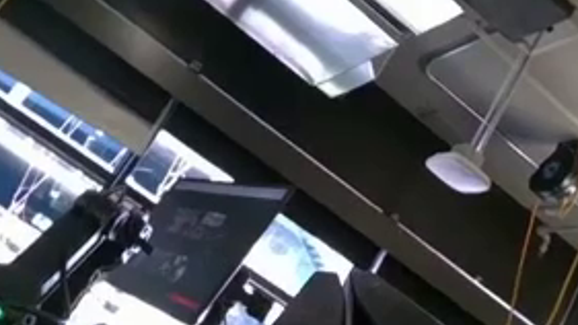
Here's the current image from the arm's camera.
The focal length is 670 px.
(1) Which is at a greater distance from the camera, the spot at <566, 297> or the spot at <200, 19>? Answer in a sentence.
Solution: Between the spot at <200, 19> and the spot at <566, 297>, the one that lies farther from the camera is the spot at <566, 297>.
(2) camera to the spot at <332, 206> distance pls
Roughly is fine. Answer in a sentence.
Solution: The distance between the lens and the spot at <332, 206> is 3.8 m.
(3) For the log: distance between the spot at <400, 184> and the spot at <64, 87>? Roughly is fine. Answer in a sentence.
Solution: The spot at <64, 87> lies at a distance from the spot at <400, 184> of about 1.9 m.
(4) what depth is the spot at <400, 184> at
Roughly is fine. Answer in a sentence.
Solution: The spot at <400, 184> sits 3.9 m from the camera.
